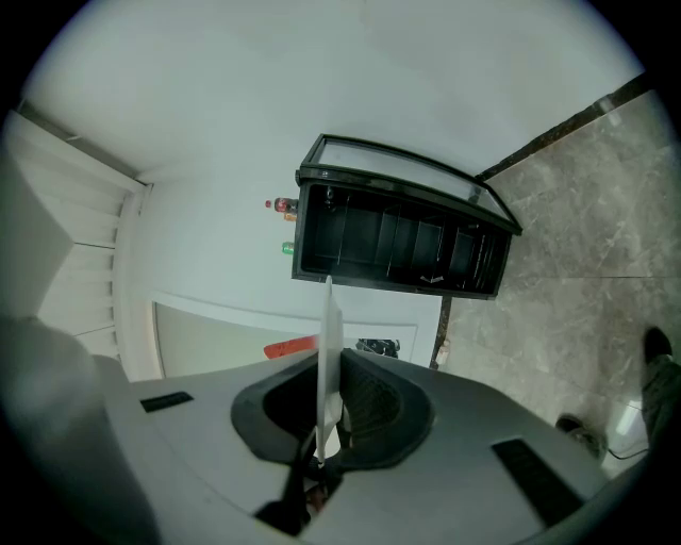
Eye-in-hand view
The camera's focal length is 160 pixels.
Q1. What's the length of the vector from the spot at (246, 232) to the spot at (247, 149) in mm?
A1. The estimated distance from the spot at (247, 149) to the spot at (246, 232) is 495 mm.

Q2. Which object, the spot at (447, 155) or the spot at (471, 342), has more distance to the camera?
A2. Comparing the spot at (471, 342) and the spot at (447, 155), the more distant object is the spot at (471, 342).

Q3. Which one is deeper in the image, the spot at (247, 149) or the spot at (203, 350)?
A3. Between the spot at (203, 350) and the spot at (247, 149), the object deeper in the scene is the spot at (203, 350).

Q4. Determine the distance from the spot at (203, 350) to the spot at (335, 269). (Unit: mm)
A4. The direct distance between the spot at (203, 350) and the spot at (335, 269) works out to 1211 mm.

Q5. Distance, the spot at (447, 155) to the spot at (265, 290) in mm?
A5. The 3D distance between the spot at (447, 155) and the spot at (265, 290) comes to 1322 mm.

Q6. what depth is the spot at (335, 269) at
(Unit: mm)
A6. In this image, the depth of the spot at (335, 269) is roughly 680 mm.

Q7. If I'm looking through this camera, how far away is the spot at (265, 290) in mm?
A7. In this image, the depth of the spot at (265, 290) is roughly 934 mm.

